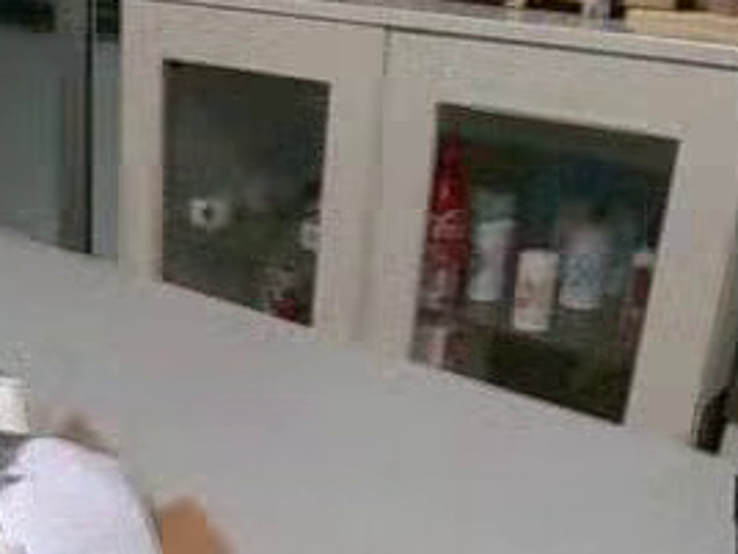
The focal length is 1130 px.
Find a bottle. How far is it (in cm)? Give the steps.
Pixel: (450, 213)
Edge pixels: (440, 311), (460, 150)
Apparent size = √((460 - 440)² + (311 - 150)²) = 162 px
Actual size ≈ 16.9 cm
Distance from the camera = focal length · actual size / apparent size = 1130 · 16.9 / 162 = 117.9 cm
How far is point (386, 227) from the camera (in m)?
1.158
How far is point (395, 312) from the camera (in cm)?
117.9
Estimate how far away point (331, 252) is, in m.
1.204
